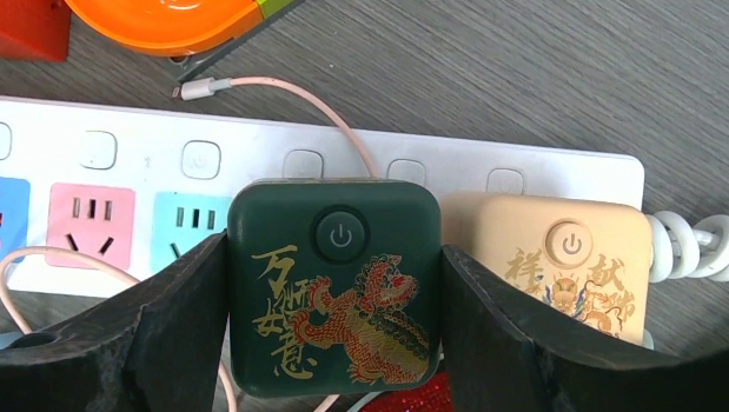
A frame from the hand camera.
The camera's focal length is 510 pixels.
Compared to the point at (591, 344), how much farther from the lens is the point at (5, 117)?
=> 0.118 m
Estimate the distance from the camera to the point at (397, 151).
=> 0.209 m
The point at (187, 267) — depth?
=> 0.116 m
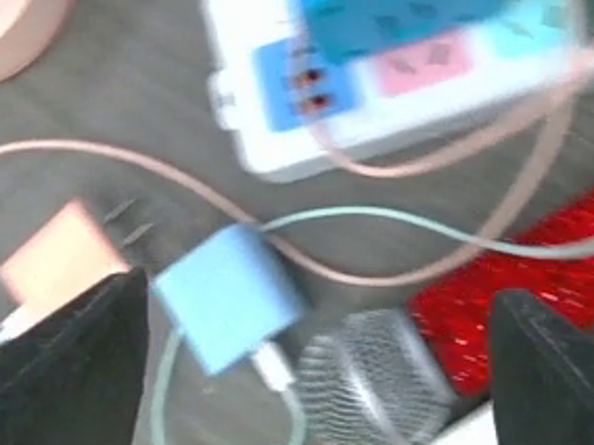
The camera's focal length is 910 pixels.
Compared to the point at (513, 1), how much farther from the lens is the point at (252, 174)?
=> 0.052 m
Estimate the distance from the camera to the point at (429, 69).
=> 0.317 m
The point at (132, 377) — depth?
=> 0.139 m
